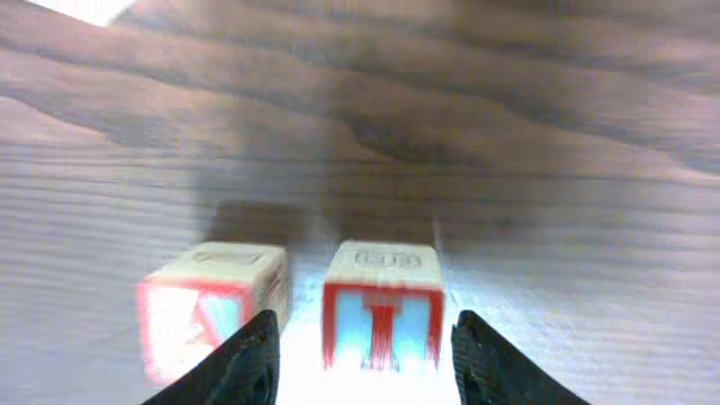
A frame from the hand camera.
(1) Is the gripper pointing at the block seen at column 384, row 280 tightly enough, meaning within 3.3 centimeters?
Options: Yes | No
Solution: Yes
